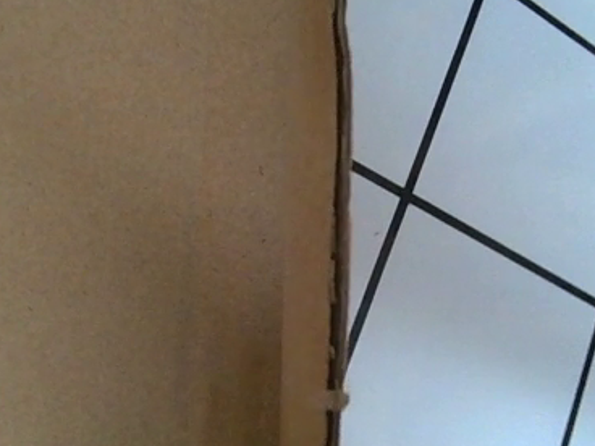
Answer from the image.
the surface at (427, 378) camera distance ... 0.225 metres
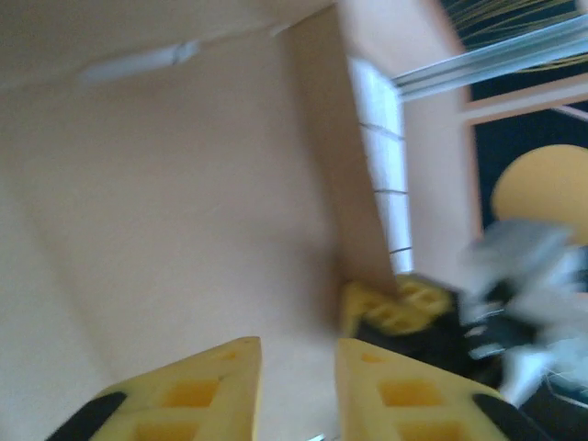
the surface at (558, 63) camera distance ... 0.597 metres
